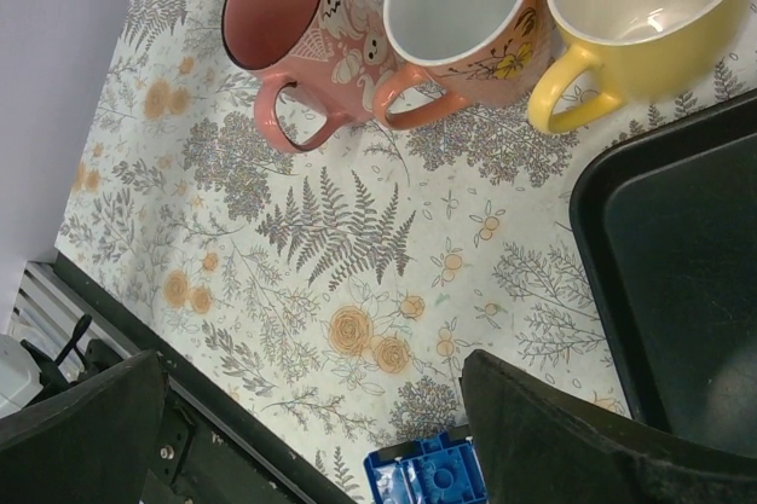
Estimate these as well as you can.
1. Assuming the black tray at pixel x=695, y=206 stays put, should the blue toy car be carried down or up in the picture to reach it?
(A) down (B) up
B
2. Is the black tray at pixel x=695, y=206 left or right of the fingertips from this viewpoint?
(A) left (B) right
B
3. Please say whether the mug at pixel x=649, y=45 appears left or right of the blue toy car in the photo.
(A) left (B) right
B
